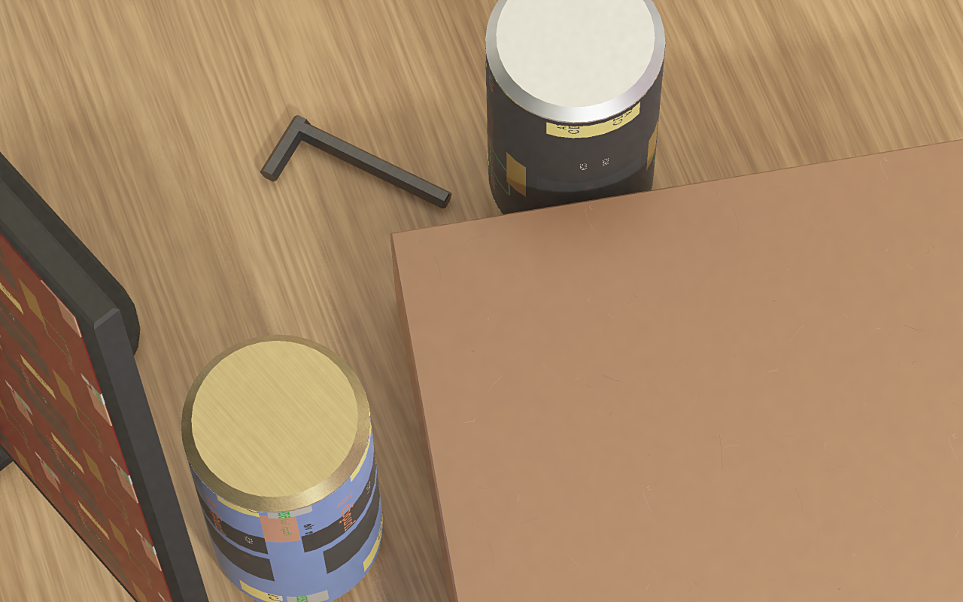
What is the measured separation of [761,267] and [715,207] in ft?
0.098

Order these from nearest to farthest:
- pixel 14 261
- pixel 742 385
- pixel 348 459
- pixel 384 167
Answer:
pixel 14 261
pixel 348 459
pixel 742 385
pixel 384 167

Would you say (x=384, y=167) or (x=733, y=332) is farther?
(x=384, y=167)

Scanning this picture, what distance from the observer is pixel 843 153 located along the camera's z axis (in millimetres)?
1272

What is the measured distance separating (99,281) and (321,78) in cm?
12.7

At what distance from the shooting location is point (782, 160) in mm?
1271

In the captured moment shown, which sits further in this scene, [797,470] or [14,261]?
[797,470]

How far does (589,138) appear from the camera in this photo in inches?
45.70

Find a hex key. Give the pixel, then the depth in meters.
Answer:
(350, 156), 1.267 meters

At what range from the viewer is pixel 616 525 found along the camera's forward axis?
114.5 centimetres

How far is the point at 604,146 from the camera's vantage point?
1171 mm

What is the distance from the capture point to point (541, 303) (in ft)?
3.869

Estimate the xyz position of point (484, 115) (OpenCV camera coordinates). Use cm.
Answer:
(0.1, -7.5, 128.0)

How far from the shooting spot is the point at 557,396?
1165 millimetres

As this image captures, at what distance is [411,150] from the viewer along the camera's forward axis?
127.5cm

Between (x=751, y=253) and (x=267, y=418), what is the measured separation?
20.4 centimetres

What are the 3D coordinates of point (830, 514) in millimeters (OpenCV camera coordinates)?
(126, 77, 1146)

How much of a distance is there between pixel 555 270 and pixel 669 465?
0.288ft
